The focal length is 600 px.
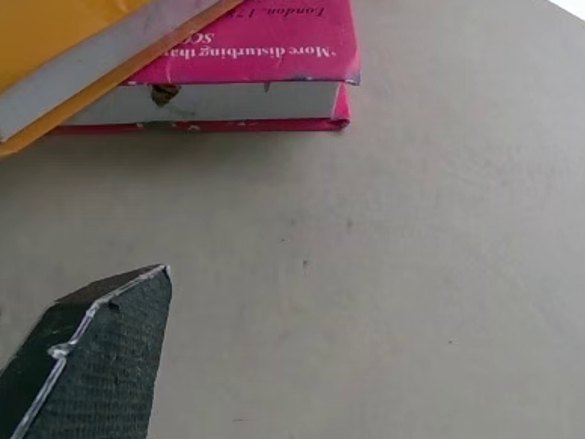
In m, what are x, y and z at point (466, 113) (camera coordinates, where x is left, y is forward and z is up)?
(-0.066, 0.220, 0.040)

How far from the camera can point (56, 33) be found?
0.526 feet

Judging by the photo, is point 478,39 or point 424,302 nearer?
point 424,302

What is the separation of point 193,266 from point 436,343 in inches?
3.04

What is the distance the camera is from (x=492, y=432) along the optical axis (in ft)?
0.538

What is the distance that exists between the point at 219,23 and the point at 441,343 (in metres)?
0.124

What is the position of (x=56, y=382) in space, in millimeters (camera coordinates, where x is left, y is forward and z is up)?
(26, 67, -18)

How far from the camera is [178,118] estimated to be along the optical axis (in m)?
0.202

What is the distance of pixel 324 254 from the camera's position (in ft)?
0.623

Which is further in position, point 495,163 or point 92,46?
point 495,163

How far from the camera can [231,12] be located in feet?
0.652

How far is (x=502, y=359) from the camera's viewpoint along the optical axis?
176 millimetres

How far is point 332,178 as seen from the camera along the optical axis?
7.95 inches

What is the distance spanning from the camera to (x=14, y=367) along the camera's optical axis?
2.77 inches

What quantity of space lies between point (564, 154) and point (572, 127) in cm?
1.4

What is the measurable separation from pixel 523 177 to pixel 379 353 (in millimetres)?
86

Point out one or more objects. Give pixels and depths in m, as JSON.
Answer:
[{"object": "magenta-pink book", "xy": [263, 41], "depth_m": 0.194}]
